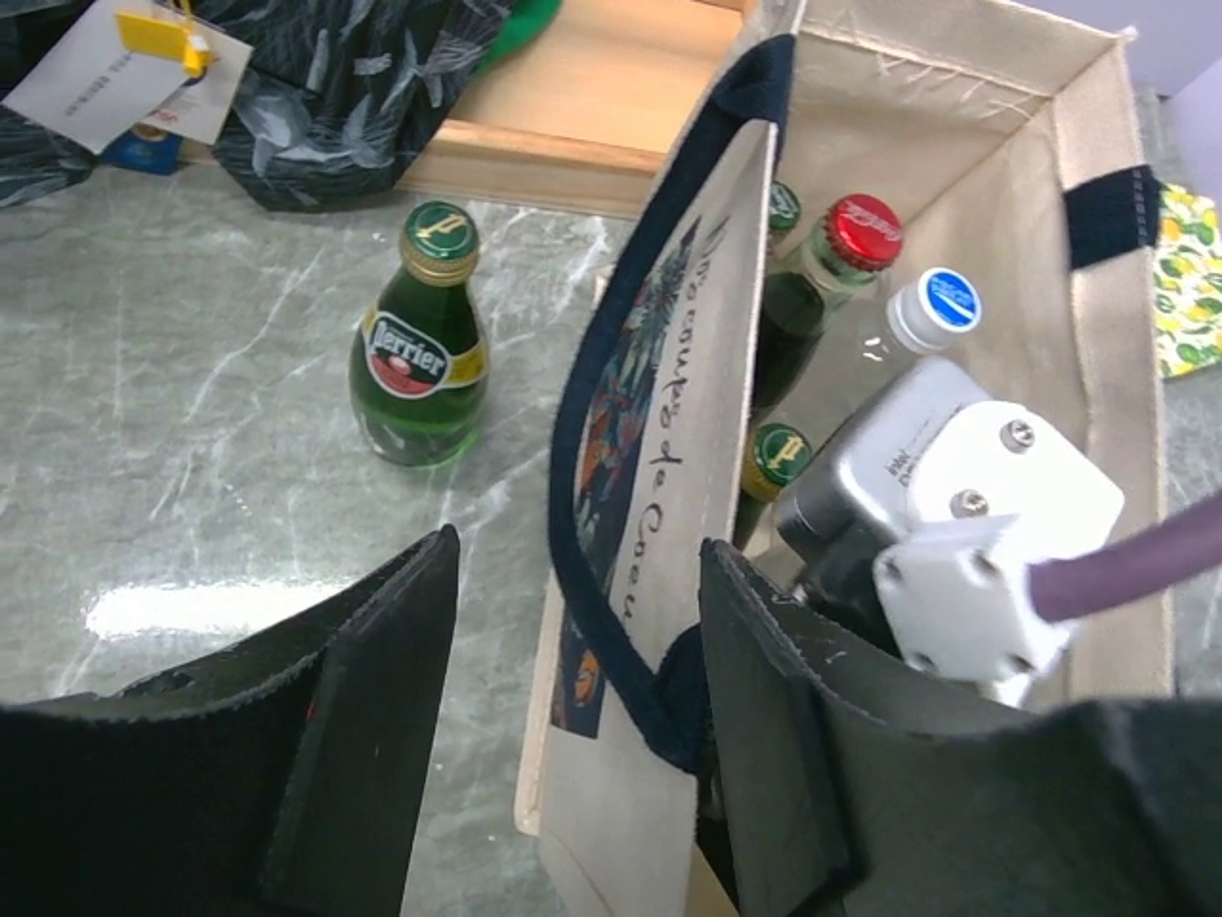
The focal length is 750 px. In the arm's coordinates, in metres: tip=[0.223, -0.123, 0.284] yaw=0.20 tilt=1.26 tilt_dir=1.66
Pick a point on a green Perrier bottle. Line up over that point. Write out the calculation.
Green Perrier bottle: at (417, 367)
Spot straight below the gripper: (435, 673)
Error right in the image ~ -0.031 m
Error up in the image ~ 0.113 m
Image right, in the arm's axes = (cos(yaw), sin(yaw)) = (cos(0.20), sin(0.20)) = (0.980, 0.199)
Image up, in the arm's axes = (-sin(yaw), cos(yaw)) = (-0.199, 0.980)
Move = error right * image right + error up * image up = -0.031 * (0.980, 0.199) + 0.113 * (-0.199, 0.980) = (-0.053, 0.105) m
Goal = tip + move = (0.223, -0.123) + (-0.053, 0.105) = (0.170, -0.018) m
Distance to move = sqrt((-0.053)**2 + 0.105**2) = 0.118 m
Lined up to begin with (within 0.02 m)? 0.118 >= 0.02, so no
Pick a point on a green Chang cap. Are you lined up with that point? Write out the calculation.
Green Chang cap: at (440, 243)
Spot straight below the gripper: (435, 673)
Error right in the image ~ -0.030 m
Error up in the image ~ 0.129 m
Image right, in the arm's axes = (cos(yaw), sin(yaw)) = (cos(0.20), sin(0.20)) = (0.980, 0.199)
Image up, in the arm's axes = (-sin(yaw), cos(yaw)) = (-0.199, 0.980)
Move = error right * image right + error up * image up = -0.030 * (0.980, 0.199) + 0.129 * (-0.199, 0.980) = (-0.055, 0.120) m
Goal = tip + move = (0.223, -0.123) + (-0.055, 0.120) = (0.168, -0.003) m
Distance to move = sqrt((-0.055)**2 + 0.120**2) = 0.132 m
Lined up (within 0.02 m)? 0.132 >= 0.02, so no
